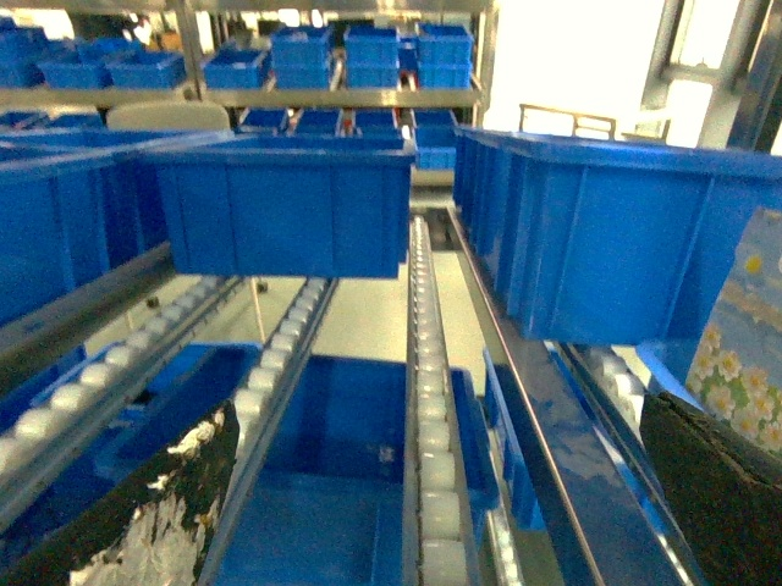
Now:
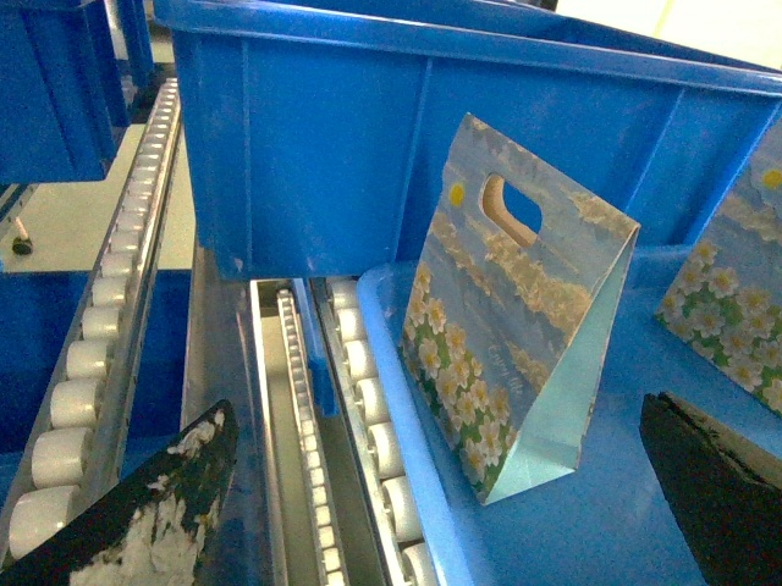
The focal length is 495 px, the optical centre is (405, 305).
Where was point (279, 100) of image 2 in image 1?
[596, 208]
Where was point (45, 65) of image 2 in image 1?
[386, 200]
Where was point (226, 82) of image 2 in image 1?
[564, 195]
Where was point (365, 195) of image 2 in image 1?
[646, 280]
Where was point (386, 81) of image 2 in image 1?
[677, 194]
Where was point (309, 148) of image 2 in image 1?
[611, 241]
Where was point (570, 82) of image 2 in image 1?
out of view
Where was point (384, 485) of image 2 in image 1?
hidden
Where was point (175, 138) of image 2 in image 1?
[430, 257]
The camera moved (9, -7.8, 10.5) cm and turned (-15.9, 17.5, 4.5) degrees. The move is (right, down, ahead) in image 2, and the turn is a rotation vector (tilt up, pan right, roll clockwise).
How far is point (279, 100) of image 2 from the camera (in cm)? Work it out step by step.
In image 1: (596, 208)
Lens distortion: small
With the camera's turn undone = (596, 208) rotated by (15.9, -17.5, -4.5) degrees = (432, 55)
Shift in x = 432 - 279 = 153 px
Pixels from centre = 432 - 405 = 27 px
Depth = (focal length × move right - pixels from centre × move ahead) / shift = (495 × 9 - 27 × 10.5) / 153 = (4455 - 283.5) / 153 = 4171.5 / 153 = 27.3 cm
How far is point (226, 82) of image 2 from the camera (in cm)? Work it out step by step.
In image 1: (564, 195)
Lens distortion: small
With the camera's turn undone = (564, 195) rotated by (15.9, -17.5, -4.5) degrees = (400, 39)
Shift in x = 400 - 226 = 174 px
Pixels from centre = 400 - 405 = -5 px
Depth = (focal length × move right - pixels from centre × move ahead) / shift = (495 × 9 - (-5) × 10.5) / 174 = (4455 - (-52.5)) / 174 = 4507.5 / 174 = 25.9 cm
